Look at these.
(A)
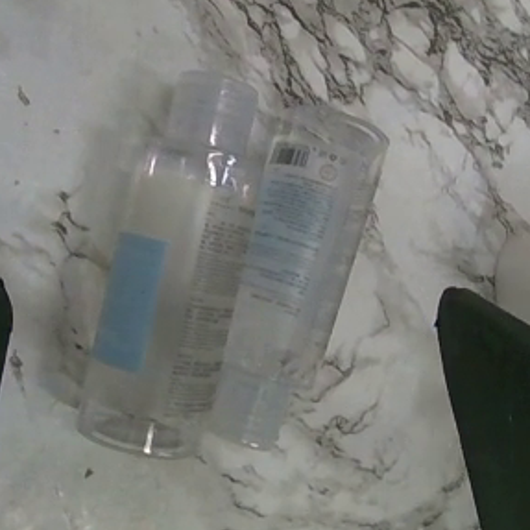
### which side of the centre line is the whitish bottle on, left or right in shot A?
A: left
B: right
A

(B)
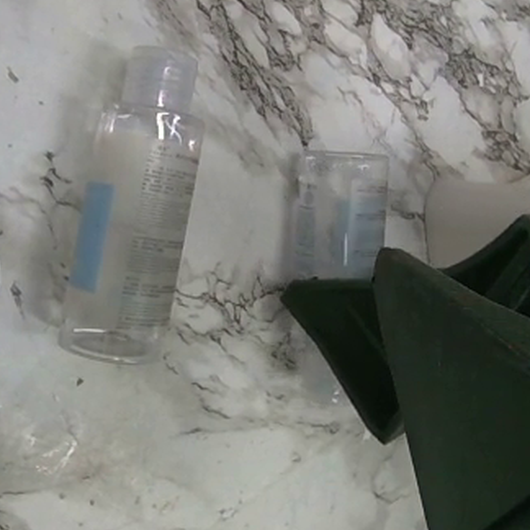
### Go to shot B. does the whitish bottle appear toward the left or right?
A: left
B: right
A

